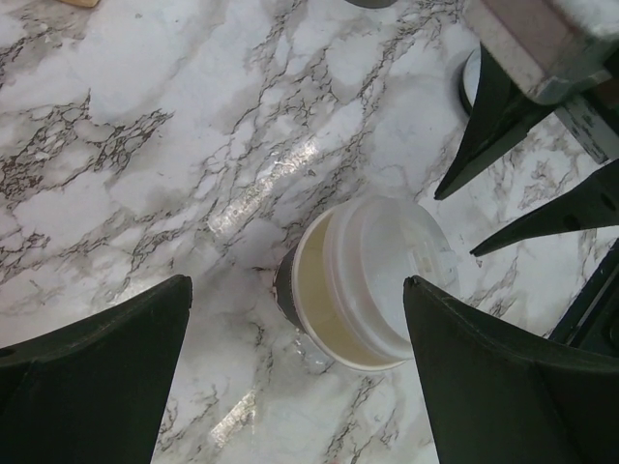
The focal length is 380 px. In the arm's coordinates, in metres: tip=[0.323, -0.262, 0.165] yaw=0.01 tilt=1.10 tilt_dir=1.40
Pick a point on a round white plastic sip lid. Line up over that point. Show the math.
Round white plastic sip lid: at (383, 241)
Going straight down, the gripper lands at: (240, 297)
Gap right in the picture: about 0.051 m
Gap up in the picture: about 0.023 m
Picture right, in the arm's axes = (cos(yaw), sin(yaw)) = (cos(0.01), sin(0.01)) = (1.000, 0.010)
Picture up, in the arm's axes = (-sin(yaw), cos(yaw)) = (-0.010, 1.000)
Move = gap right * picture right + gap up * picture up = 0.051 * (1.000, 0.010) + 0.023 * (-0.010, 1.000) = (0.051, 0.024) m
Target = tip + move = (0.323, -0.262) + (0.051, 0.024) = (0.374, -0.238) m
Distance to move = sqrt(0.051^2 + 0.024^2) = 0.056 m
Lined up before moving (within 0.02 m)? 0.056 >= 0.02, so no
